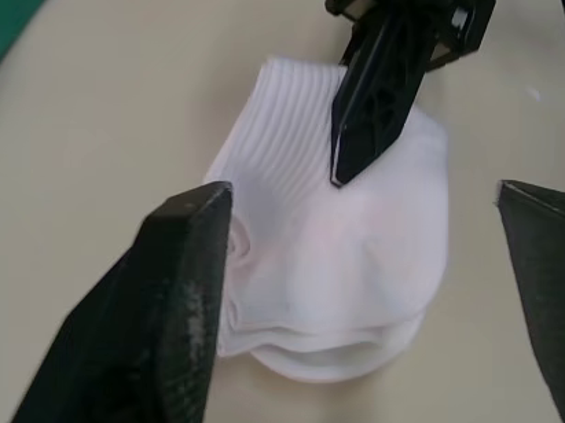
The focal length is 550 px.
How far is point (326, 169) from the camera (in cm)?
19.9
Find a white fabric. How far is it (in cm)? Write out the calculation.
Position in the image: (333, 275)
Edges: (327, 66), (327, 379)
Size in the image = 379 - 66 = 313 px
Physical size ≈ 11.4 cm
Depth = focal length × physical size / size in the image = 550 × 11.4 / 313 = 20.0 cm
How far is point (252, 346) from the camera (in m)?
0.180
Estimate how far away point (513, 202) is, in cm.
9.2
